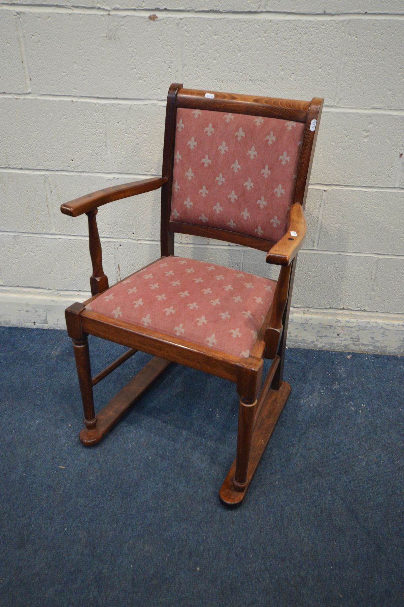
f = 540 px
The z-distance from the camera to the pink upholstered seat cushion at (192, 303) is 154 cm.
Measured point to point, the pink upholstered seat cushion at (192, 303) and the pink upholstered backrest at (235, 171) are 45 cm apart.
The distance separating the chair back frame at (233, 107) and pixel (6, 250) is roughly 117 cm.
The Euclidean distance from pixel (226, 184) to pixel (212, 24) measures 55 cm.
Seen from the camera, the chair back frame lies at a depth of 162 cm.
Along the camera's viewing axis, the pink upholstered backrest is 166 cm out.
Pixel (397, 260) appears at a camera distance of 208 cm.
